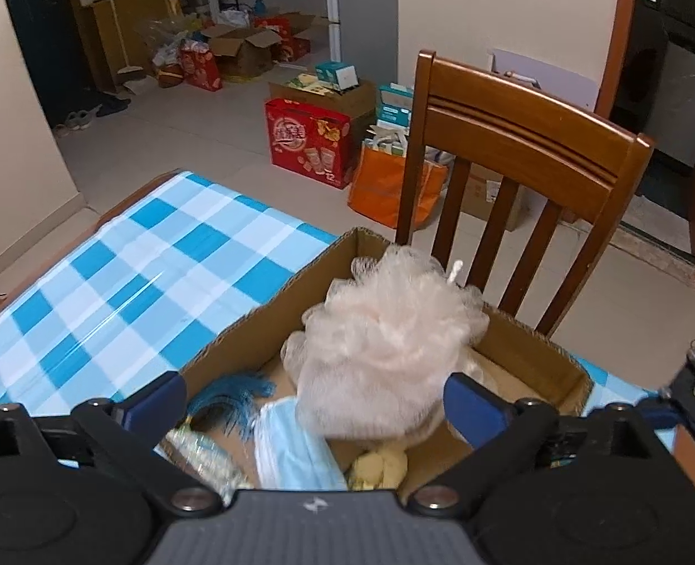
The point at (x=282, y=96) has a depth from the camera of 1.8 m.
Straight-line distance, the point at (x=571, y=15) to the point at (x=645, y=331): 1.2 m.
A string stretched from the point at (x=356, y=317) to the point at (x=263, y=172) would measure 1.8 m.
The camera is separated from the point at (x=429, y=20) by 1.4 m.
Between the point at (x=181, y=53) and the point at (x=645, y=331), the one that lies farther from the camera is the point at (x=181, y=53).
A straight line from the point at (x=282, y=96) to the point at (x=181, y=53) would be 1.6 m long.
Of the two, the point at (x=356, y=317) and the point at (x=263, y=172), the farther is the point at (x=263, y=172).
